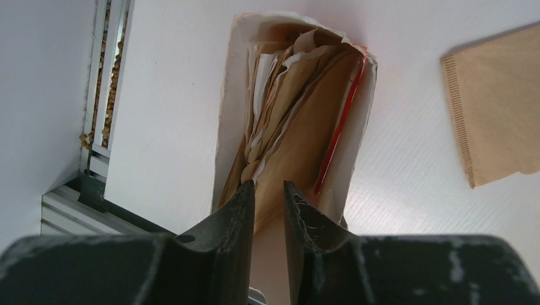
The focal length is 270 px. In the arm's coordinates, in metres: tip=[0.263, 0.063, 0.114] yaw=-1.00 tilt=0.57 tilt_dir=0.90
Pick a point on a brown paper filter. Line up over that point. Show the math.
Brown paper filter: at (491, 71)
Going straight down, the gripper lands at: (293, 134)
Offset right in the picture ≈ 0.143 m
Offset up in the picture ≈ 0.057 m
Picture right, in the arm's axes = (cos(yaw), sin(yaw)) = (cos(-1.00), sin(-1.00)) = (0.540, -0.841)
Picture up, in the arm's axes = (-sin(yaw), cos(yaw)) = (0.841, 0.540)
Move = offset right × picture right + offset up × picture up = 0.143 × (0.540, -0.841) + 0.057 × (0.841, 0.540) = (0.125, -0.089) m
Goal = tip + move = (0.263, 0.063) + (0.125, -0.089) = (0.388, -0.026) m
Length of the move = √(0.125² + (-0.089)²) = 0.153 m
Already lined up (within 0.02 m)? 0.153 ≥ 0.02, so no
